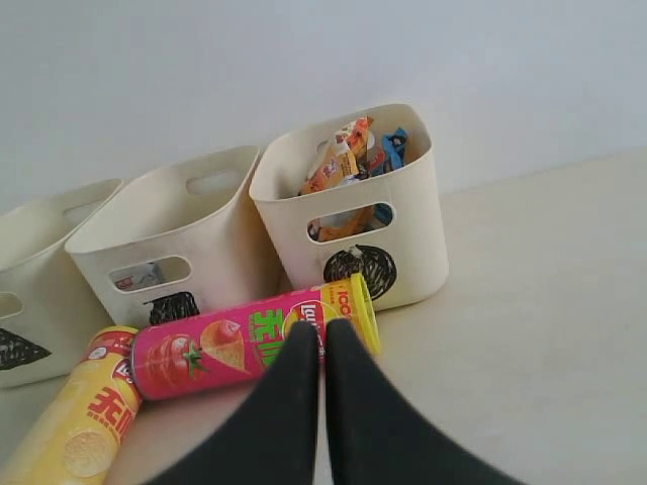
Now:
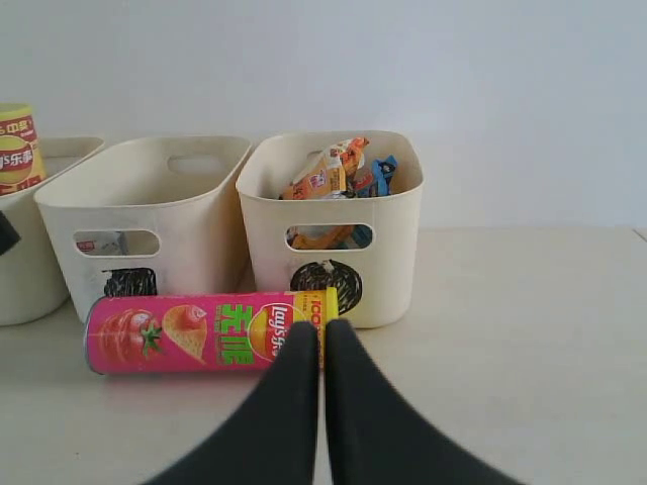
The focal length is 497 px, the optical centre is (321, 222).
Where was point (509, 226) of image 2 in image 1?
[536, 170]
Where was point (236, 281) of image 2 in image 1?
[276, 283]
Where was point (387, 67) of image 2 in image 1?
[374, 40]
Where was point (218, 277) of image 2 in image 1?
[254, 285]
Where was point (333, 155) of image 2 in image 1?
[339, 141]
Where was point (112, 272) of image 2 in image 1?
[153, 302]
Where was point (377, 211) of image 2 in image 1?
[391, 186]
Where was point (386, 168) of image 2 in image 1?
[397, 141]
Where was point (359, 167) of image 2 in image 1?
[369, 146]
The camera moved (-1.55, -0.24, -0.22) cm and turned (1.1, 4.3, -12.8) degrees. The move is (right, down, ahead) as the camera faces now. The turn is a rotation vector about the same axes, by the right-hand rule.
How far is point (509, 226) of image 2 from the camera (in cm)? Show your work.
Same point in image 1: (536, 170)
Lens distortion: small
Corrected for the turn = (536, 170) rotated by (-1.1, -4.3, 12.8) degrees = (498, 224)
Disparity in x = 498 − 509 = -11 px
Pixels from centre = 498 − 321 = 177 px
Depth = (focal length × move right − pixels from centre × move ahead) ÷ disparity = (497 × (-1.55) − 177 × (-0.22)) ÷ (-11) = (-770.35 − (-38.94)) ÷ (-11) = -731.41 ÷ (-11) = 66.5 cm
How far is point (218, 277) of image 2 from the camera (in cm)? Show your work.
Same point in image 1: (254, 285)
Lens distortion: small
Corrected for the turn = (254, 285) rotated by (-1.1, -4.3, 12.8) degrees = (202, 275)
Disparity in x = 202 − 218 = -16 px
Pixels from centre = 202 − 321 = -119 px
Depth = (focal length × move right − pixels from centre × move ahead) ÷ disparity = (497 × (-1.55) − (-119) × (-0.22)) ÷ (-16) = (-770.35 − 26.18) ÷ (-16) = -796.53 ÷ (-16) = 49.8 cm
